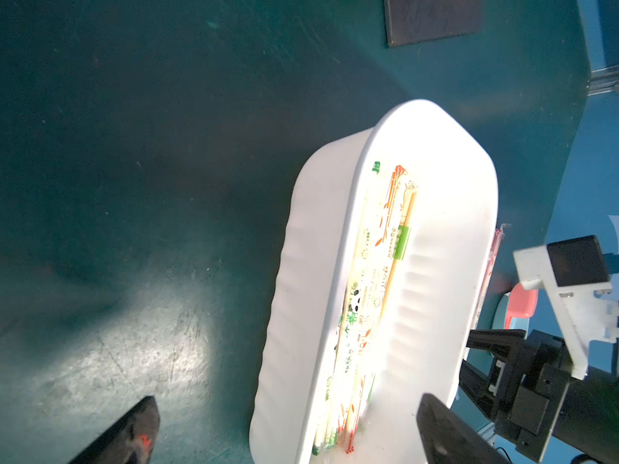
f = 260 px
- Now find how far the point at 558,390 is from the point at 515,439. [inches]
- Approx. 1.8 inches
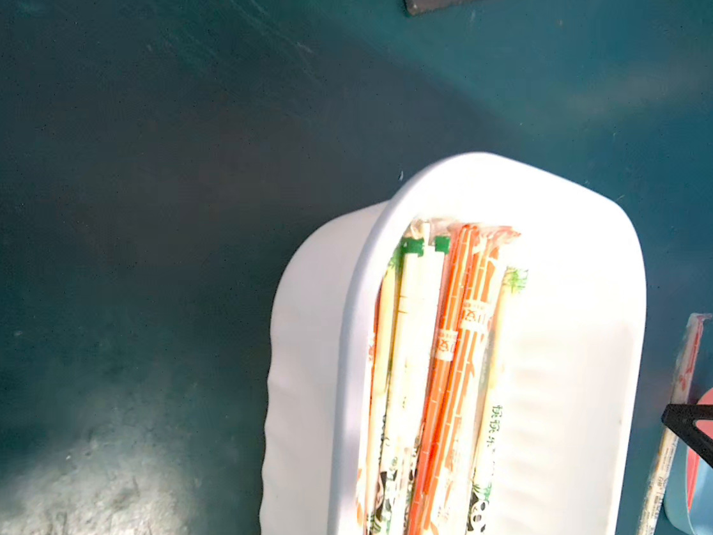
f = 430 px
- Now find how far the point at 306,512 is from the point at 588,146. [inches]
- Approx. 10.1 inches
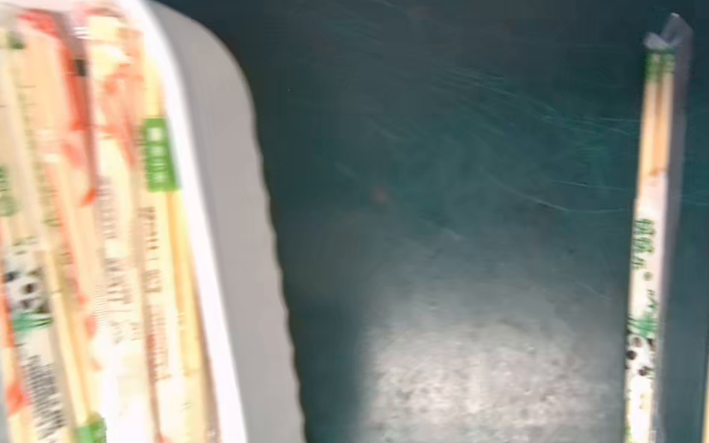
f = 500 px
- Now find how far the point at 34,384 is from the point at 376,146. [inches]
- Approx. 6.5 inches
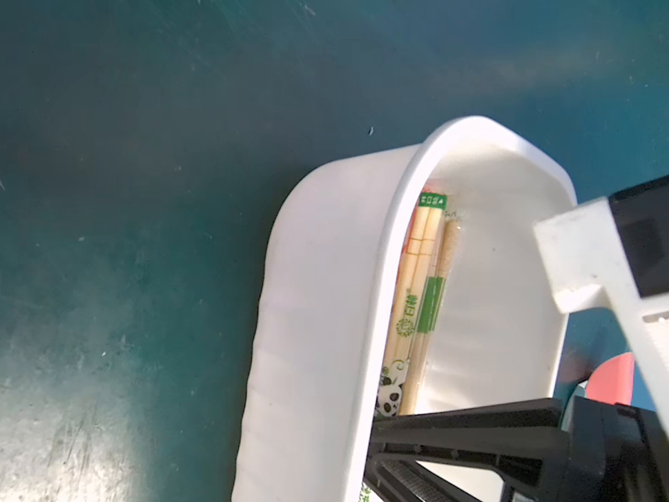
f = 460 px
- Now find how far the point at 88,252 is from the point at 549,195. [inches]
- Approx. 7.5 inches
